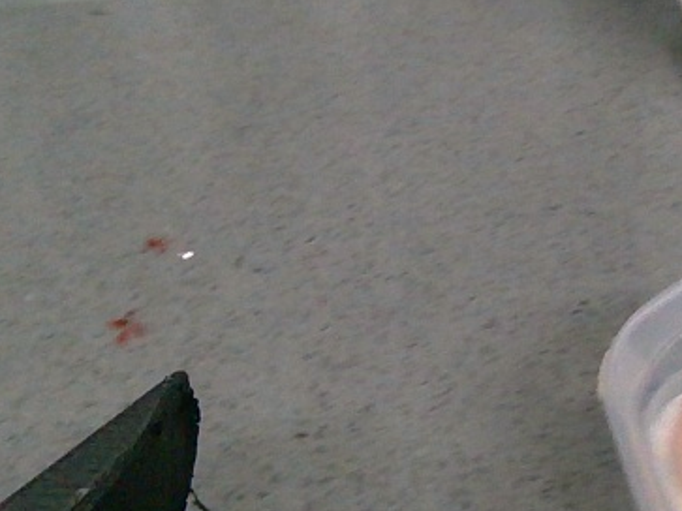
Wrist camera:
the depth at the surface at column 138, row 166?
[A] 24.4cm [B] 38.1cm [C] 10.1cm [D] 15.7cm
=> [B]
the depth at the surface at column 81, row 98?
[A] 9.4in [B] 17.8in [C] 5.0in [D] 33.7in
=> [B]
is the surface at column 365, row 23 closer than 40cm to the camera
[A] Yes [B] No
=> [B]
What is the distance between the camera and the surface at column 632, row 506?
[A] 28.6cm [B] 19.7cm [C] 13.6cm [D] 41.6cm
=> [B]
